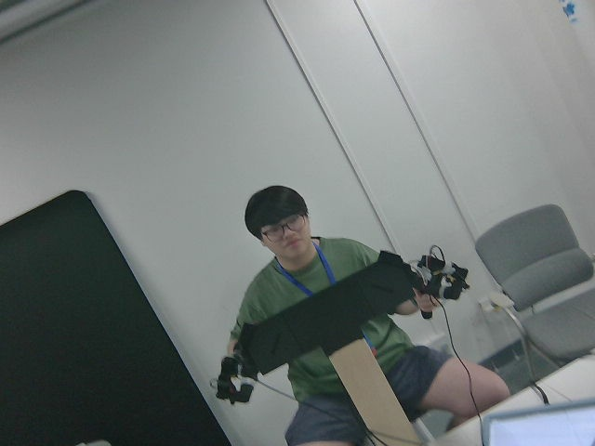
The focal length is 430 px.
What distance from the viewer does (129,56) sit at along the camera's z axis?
84.30 inches

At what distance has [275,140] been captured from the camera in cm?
222.8

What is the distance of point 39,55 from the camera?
2.099m

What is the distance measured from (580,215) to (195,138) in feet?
7.130

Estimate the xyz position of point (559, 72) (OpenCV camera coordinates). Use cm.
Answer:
(144.3, -84.3, 237.8)

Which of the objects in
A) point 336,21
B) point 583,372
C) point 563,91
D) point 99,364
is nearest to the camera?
point 583,372

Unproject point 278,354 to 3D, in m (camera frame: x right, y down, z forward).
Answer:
(-0.044, 0.294, 0.983)

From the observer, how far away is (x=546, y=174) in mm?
2414

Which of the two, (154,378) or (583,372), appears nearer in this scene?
(583,372)

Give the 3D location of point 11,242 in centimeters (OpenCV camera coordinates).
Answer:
(-135.4, 7.9, 203.7)

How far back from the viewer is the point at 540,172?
2409 mm

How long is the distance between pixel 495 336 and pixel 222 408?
1544 mm

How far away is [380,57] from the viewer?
227.9 cm

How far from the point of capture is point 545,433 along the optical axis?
3.097 feet

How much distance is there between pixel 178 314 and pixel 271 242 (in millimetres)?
1043

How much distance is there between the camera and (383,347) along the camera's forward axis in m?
1.427

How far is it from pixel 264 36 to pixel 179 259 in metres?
1.215

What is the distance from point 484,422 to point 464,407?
16.7cm

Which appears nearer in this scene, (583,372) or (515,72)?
(583,372)

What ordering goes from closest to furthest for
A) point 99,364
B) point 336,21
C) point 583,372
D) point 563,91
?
point 583,372, point 99,364, point 336,21, point 563,91

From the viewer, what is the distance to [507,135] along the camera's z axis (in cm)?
237.6

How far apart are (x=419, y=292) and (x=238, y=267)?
1181 millimetres
